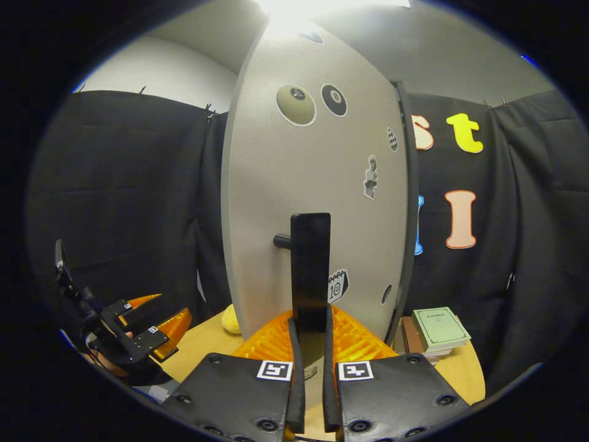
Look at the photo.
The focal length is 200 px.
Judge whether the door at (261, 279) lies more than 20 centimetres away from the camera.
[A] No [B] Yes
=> A
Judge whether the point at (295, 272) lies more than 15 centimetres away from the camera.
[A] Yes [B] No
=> B
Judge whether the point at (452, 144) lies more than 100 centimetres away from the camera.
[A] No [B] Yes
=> A
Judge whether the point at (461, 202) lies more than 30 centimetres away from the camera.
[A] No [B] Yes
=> B
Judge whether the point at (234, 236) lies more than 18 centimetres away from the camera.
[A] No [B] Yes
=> A
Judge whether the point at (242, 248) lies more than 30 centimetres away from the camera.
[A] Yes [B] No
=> B
